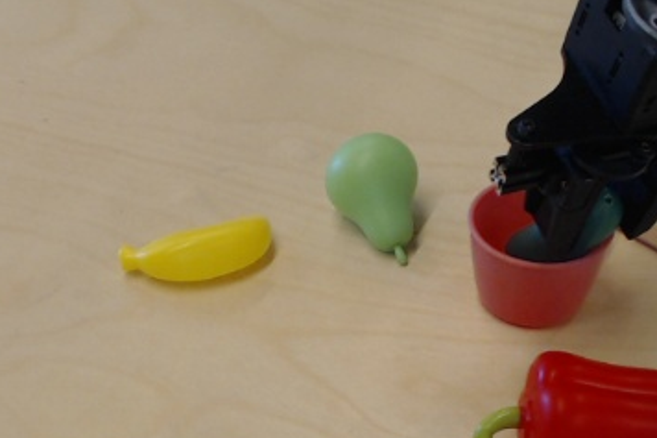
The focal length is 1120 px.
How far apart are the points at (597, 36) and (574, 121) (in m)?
0.029
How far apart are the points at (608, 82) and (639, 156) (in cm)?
4.0
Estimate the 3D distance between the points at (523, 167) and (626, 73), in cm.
4.7
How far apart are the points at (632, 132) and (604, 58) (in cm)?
2.7
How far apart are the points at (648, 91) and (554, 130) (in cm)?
3.3
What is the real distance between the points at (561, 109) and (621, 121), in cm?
2.1
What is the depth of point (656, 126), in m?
0.389
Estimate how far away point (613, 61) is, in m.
0.379
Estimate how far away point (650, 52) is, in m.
0.358
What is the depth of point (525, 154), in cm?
39.0
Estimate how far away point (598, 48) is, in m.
0.385
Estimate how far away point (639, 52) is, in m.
0.364
